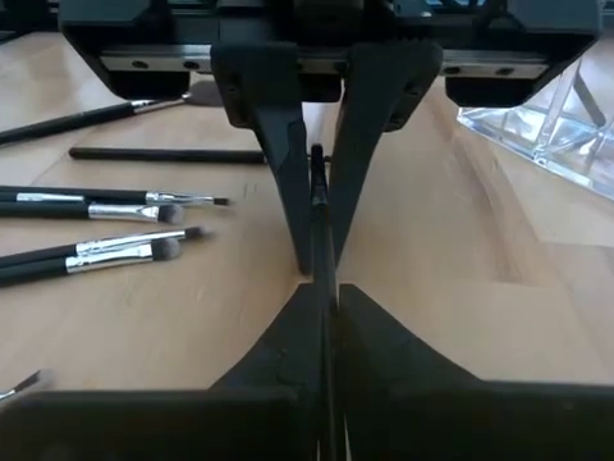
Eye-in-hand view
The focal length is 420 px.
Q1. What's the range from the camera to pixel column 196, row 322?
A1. About 132 mm.

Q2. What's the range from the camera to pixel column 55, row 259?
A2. About 146 mm.

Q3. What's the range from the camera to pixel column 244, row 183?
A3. About 198 mm.

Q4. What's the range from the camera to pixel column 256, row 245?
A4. About 163 mm.

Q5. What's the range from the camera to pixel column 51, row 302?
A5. About 137 mm.

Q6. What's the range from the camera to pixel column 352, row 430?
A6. About 80 mm.

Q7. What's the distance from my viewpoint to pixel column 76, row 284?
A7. Maybe 144 mm.

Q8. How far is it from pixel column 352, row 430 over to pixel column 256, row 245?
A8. 94 mm or so.

